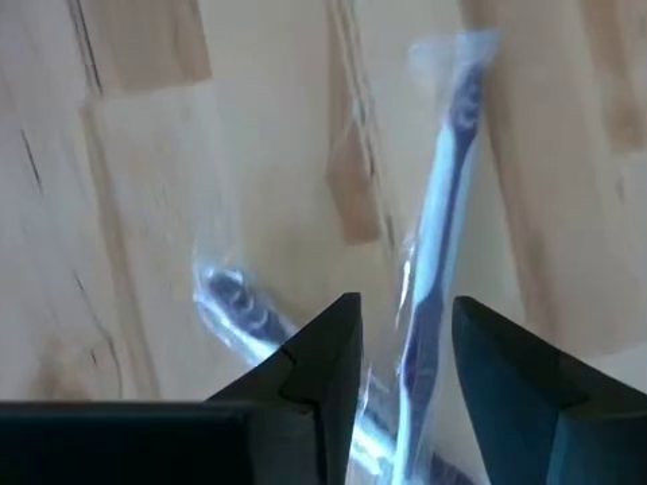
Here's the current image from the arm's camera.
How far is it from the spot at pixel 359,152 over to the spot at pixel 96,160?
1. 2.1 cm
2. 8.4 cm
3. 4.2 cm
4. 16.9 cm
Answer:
2.
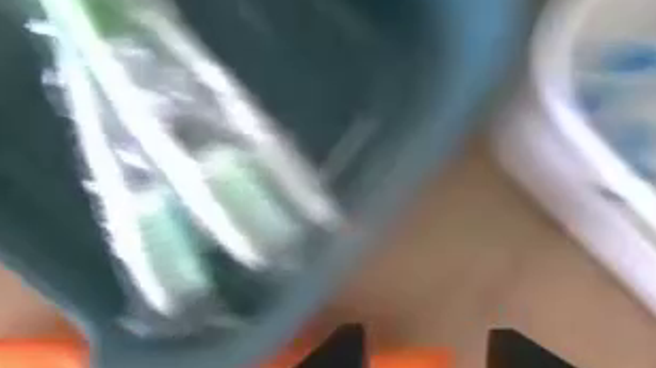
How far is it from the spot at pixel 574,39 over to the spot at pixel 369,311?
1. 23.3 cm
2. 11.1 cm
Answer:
2.
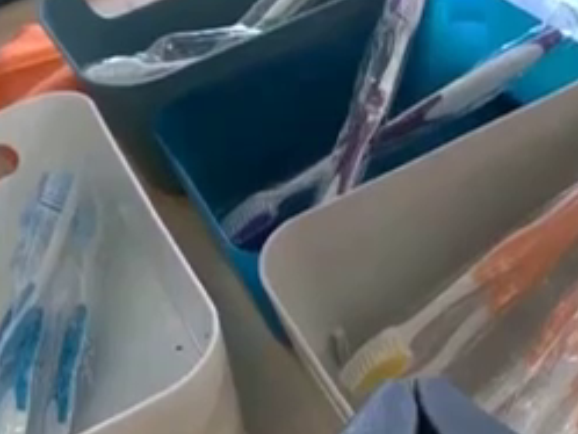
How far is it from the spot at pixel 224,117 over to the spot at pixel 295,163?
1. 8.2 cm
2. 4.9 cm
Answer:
2.
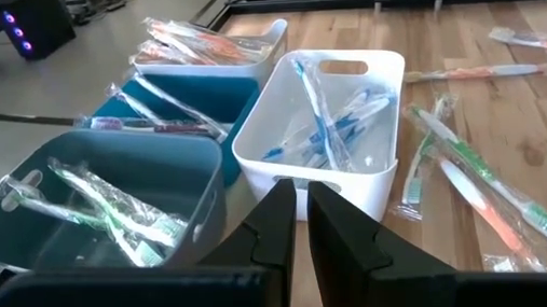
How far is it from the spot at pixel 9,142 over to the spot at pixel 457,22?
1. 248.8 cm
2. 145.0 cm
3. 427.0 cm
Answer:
1.
